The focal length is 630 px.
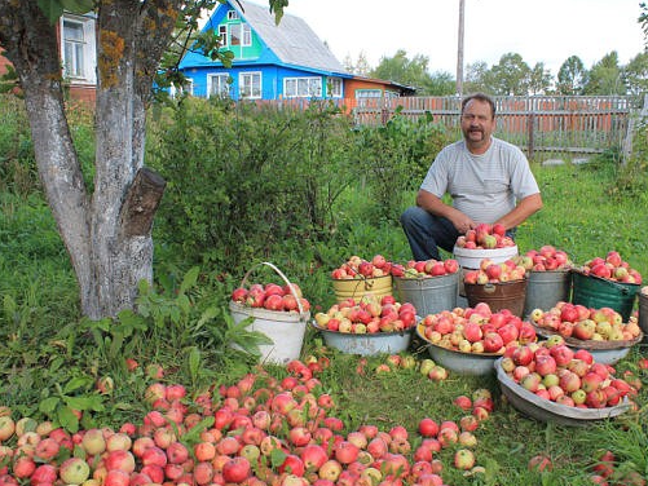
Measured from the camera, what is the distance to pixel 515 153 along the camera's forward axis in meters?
4.96

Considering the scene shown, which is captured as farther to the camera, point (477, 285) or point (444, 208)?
point (444, 208)

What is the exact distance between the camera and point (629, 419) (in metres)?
2.83

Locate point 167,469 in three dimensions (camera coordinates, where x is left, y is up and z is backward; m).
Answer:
(0.63, -0.91, -2.51)

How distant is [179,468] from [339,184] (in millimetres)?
3313

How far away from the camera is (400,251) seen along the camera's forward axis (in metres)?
5.95

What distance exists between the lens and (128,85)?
10.9 feet

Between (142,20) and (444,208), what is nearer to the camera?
(142,20)

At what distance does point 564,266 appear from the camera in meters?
4.24

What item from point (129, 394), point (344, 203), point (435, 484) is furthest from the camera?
point (344, 203)

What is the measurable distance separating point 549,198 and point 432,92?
33.7m

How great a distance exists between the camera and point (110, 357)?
3.13 m

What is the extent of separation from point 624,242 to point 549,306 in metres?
2.63

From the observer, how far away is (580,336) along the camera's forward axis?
11.2 feet

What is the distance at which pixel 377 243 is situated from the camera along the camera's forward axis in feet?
20.2

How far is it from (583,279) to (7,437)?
340cm

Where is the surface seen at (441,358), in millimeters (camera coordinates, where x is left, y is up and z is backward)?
(-668, -656, -3551)

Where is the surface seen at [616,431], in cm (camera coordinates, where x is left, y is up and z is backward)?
(-131, -84, -280)

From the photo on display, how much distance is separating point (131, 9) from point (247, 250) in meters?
1.77

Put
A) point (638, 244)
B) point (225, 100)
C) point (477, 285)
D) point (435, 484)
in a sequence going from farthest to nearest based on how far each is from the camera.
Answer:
1. point (638, 244)
2. point (225, 100)
3. point (477, 285)
4. point (435, 484)

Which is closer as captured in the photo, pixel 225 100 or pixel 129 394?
pixel 129 394

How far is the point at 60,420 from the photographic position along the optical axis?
2692 mm

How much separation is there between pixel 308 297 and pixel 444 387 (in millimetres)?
1458
